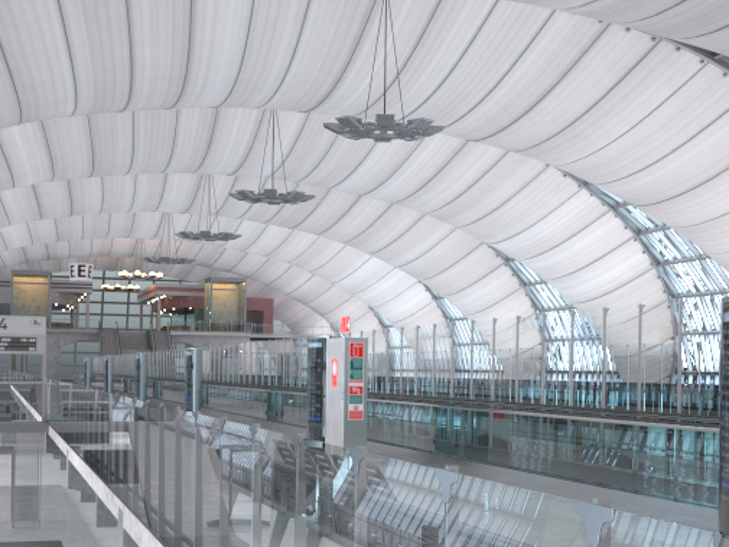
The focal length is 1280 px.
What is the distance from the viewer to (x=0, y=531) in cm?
4932

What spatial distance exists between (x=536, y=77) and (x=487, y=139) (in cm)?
651

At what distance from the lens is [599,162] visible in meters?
53.8

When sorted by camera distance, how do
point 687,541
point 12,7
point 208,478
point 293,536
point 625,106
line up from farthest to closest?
1. point 625,106
2. point 12,7
3. point 208,478
4. point 293,536
5. point 687,541

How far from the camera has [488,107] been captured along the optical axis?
167 feet

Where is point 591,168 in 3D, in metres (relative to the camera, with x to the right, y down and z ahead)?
(9.72, -4.51, 54.81)

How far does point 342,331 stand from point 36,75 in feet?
96.5

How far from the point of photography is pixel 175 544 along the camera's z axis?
29.8 feet

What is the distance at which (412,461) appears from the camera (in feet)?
61.5

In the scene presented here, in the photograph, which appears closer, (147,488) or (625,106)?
(147,488)

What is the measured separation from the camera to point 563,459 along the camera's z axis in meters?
13.9

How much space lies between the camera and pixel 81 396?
19.2 m

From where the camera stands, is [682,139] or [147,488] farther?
[682,139]

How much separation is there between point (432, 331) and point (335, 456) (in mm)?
18270

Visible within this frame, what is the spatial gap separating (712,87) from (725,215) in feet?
24.8

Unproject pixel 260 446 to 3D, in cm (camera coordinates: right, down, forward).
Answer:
(-51, 85, 626)

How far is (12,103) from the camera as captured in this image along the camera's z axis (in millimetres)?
46456

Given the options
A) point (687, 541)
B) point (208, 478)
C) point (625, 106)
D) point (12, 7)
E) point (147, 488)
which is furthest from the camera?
point (625, 106)

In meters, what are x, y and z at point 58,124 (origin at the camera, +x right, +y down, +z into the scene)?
(-14.18, -6.85, 61.16)

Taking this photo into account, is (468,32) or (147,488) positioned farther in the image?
(468,32)

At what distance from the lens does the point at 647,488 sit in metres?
12.1

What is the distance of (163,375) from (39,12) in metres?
22.1

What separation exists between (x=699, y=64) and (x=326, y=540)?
4534cm
